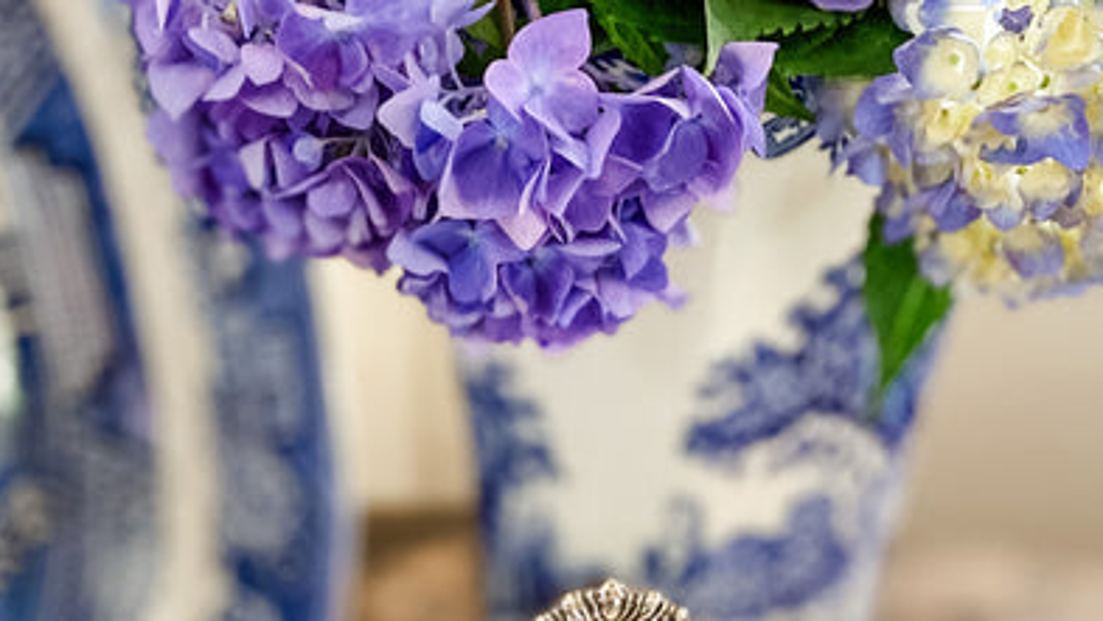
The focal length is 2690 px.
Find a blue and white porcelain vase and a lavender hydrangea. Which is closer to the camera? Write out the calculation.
Blue and white porcelain vase: pixel (717, 445), depth ~ 76.6 cm
Lavender hydrangea: pixel (425, 133), depth ~ 54.8 cm
Compare the depths: 54.8 < 76.6
Closer to the camera: lavender hydrangea
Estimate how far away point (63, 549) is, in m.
0.848
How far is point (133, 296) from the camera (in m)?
0.849
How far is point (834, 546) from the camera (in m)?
0.805
